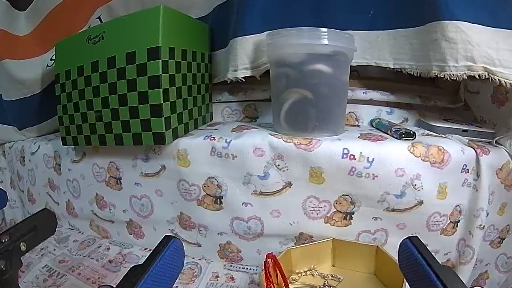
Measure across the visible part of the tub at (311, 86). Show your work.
Real span ≈ 7.8 cm
Edges: (270, 82), (348, 82)
Span in pixels = 348 − 270 = 78 px
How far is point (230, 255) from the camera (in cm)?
27.3
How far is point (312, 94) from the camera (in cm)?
23.5
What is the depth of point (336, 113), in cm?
24.7
